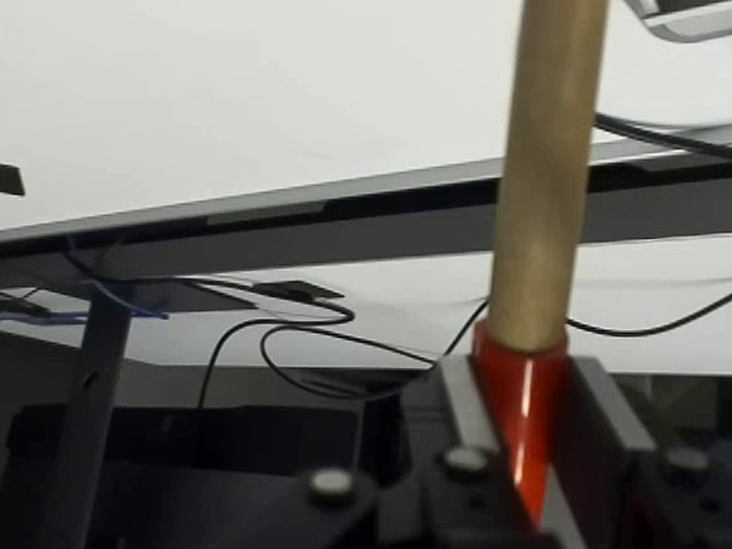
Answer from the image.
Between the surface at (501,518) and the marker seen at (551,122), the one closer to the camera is the surface at (501,518).
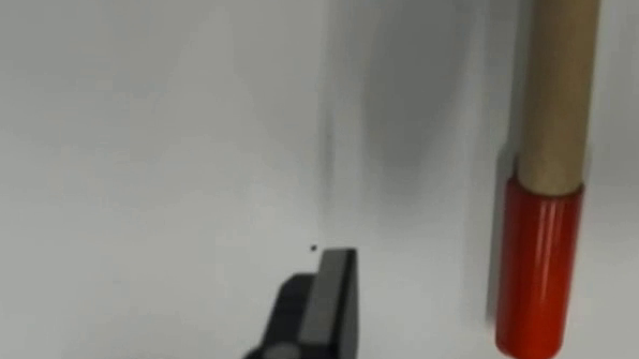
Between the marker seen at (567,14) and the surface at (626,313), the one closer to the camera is the marker seen at (567,14).
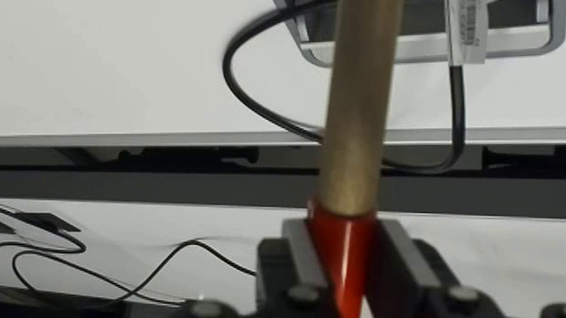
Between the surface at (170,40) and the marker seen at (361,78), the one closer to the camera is the marker seen at (361,78).
